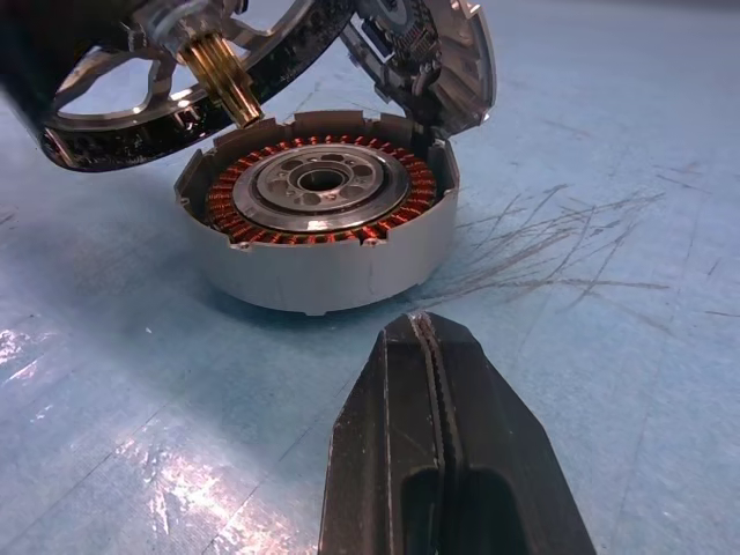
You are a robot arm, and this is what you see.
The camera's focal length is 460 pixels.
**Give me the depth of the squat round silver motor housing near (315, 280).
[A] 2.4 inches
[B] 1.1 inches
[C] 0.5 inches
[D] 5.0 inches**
[D] 5.0 inches

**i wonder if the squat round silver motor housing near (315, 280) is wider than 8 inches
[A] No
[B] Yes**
[A] No

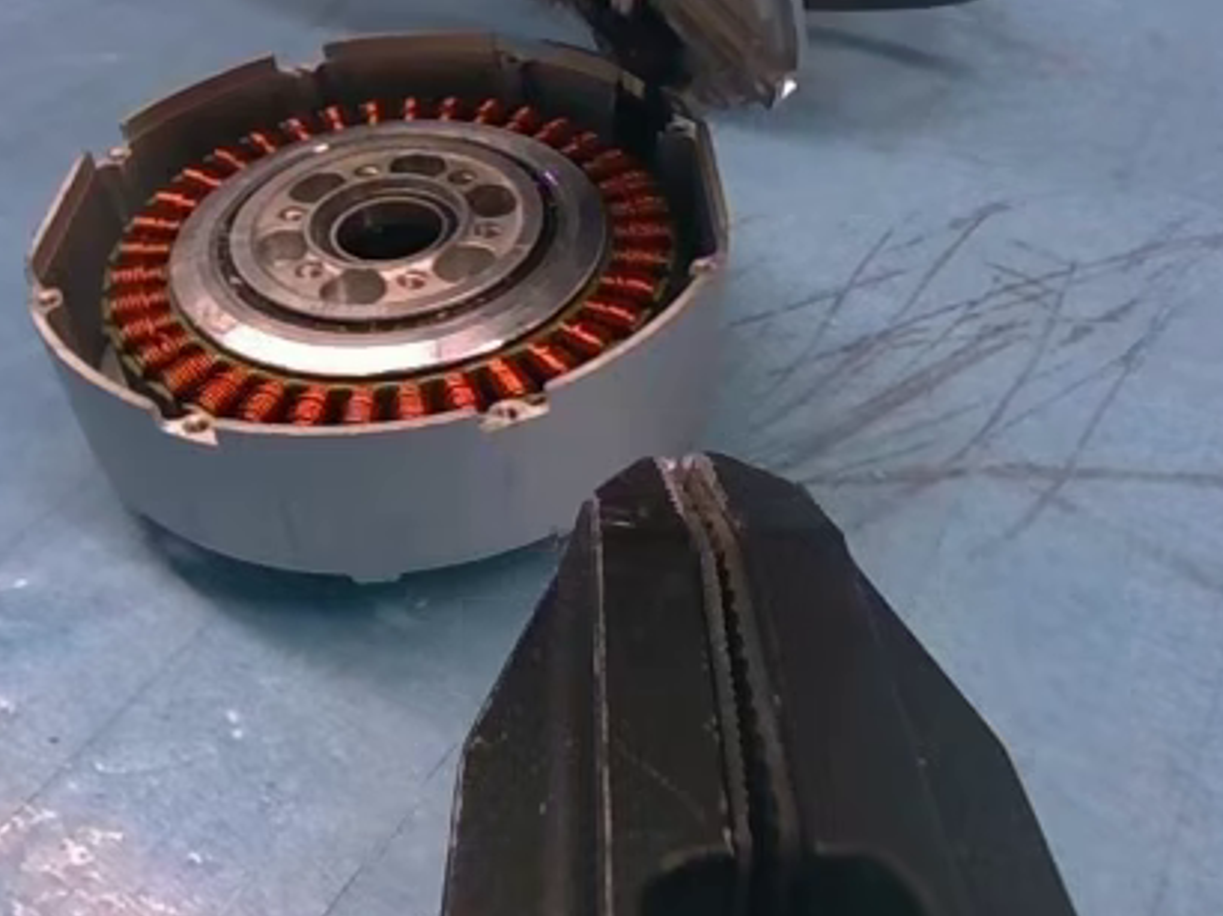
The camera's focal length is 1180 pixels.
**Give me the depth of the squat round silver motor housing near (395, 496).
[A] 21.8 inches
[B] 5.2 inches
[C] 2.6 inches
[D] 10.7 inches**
[B] 5.2 inches

